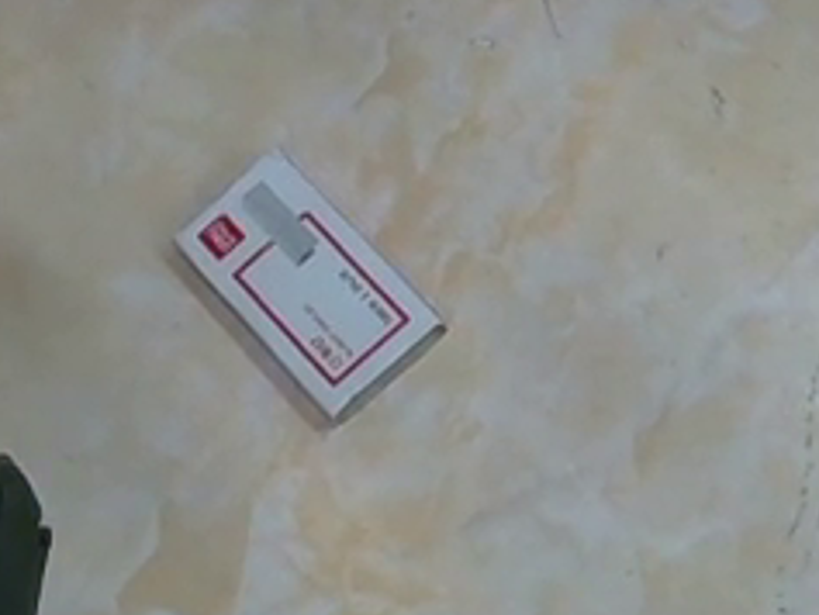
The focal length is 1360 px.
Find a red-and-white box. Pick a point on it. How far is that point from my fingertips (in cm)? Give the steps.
Where the fingertips would meet: pixel (437, 497), depth ~ 14.9 cm
Red-and-white box: pixel (278, 253), depth ~ 36.0 cm
Ahead = object depth - fingertip depth = 36.0 - 14.9 = 21.1 cm
Right of the fingertips ~ -4.1 cm
Down from the fingertips ~ -3.8 cm
Straight-line distance = sqrt(ahead**2 + right**2 + down**2) = sqrt(21.1**2 + (-4.1)**2 + (-3.8)**2) = 21.8 cm
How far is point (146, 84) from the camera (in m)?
0.39
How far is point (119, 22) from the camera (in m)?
0.40
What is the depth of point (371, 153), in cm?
38.0
